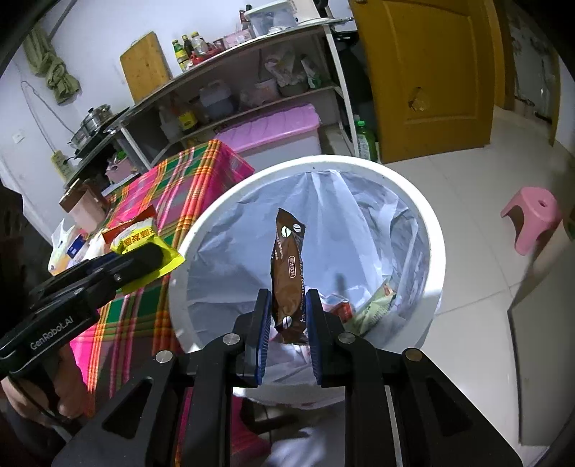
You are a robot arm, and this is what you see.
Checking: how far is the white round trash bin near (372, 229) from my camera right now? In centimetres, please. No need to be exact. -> That's 24 cm.
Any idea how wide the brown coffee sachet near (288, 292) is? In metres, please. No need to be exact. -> Around 0.02 m, I'd say.
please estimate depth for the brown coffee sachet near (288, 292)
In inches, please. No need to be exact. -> I'd say 5 in.
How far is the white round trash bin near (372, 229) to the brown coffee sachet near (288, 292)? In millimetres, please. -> Just about 164 mm.
